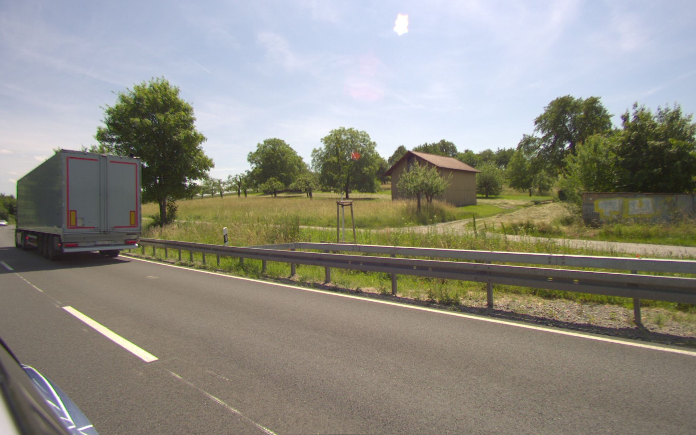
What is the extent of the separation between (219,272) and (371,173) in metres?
51.2

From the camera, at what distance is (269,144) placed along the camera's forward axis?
76.7 metres

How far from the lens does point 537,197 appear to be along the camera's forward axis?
6890 centimetres

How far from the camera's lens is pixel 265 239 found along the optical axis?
15.0 meters

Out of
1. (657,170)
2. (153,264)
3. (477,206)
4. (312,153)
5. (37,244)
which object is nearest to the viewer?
(153,264)

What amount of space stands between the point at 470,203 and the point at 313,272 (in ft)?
134

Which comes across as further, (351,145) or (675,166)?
(351,145)

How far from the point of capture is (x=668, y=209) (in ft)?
50.2

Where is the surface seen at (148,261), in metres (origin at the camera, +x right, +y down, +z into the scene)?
(-8.05, 1.81, 15.03)

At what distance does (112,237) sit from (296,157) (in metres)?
68.7

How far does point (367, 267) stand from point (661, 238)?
13022 mm

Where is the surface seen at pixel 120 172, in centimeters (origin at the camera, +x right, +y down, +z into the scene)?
(-761, -146, 1238)

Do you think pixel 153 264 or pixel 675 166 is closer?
pixel 153 264

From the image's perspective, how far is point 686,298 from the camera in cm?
440

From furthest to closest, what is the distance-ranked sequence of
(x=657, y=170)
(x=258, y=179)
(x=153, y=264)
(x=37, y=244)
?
(x=258, y=179), (x=37, y=244), (x=657, y=170), (x=153, y=264)

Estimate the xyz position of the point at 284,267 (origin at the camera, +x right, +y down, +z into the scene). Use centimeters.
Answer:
(-170, 146, 1067)

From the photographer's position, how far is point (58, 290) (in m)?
8.13

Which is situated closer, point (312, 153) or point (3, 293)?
point (3, 293)

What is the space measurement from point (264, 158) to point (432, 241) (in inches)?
2658

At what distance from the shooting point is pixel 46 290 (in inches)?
319

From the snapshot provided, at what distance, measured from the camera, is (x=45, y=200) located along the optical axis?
14.8 meters

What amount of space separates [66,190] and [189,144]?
48.3ft

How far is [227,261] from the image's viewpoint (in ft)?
44.9
